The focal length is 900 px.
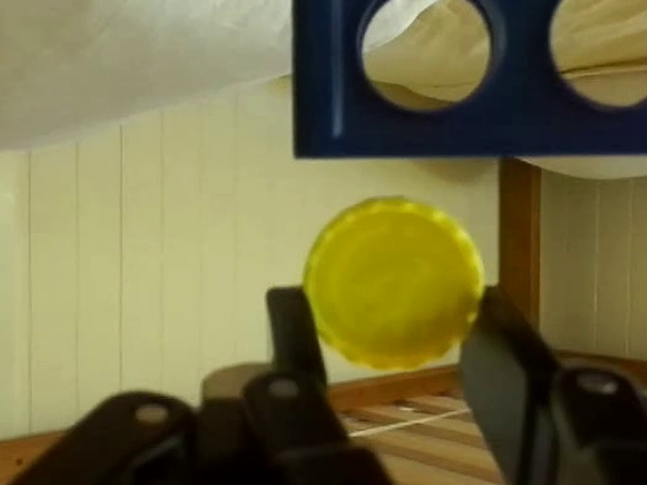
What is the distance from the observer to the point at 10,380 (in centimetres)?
125.6

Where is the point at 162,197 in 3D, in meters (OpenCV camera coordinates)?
(-0.264, -0.074, 1.452)

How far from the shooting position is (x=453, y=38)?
130.8 centimetres

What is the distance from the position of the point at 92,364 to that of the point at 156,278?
176 millimetres

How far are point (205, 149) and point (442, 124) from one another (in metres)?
1.372

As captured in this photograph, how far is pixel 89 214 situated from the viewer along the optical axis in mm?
1347

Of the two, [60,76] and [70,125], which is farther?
[70,125]

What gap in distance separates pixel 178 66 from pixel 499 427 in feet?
1.275

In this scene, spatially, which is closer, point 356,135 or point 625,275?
point 356,135

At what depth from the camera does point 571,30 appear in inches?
49.18

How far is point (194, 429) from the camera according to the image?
12.1 centimetres

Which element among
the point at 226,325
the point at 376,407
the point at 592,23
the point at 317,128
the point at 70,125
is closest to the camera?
the point at 317,128

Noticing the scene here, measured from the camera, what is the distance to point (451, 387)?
1.865 meters

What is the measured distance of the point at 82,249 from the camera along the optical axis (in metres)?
1.337

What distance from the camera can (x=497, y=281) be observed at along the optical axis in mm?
2162

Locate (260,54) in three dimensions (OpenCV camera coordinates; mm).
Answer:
(-37, -108, 515)

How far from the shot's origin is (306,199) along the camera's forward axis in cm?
168.9

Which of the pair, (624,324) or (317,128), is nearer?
(317,128)

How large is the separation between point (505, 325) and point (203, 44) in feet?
1.204

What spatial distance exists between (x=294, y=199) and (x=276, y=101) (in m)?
0.183

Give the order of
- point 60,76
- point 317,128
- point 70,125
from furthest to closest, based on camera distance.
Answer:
point 70,125
point 60,76
point 317,128

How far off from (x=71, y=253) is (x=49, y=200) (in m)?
0.087

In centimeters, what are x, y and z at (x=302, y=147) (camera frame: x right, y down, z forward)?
(-0.4, -1.8, 17.3)
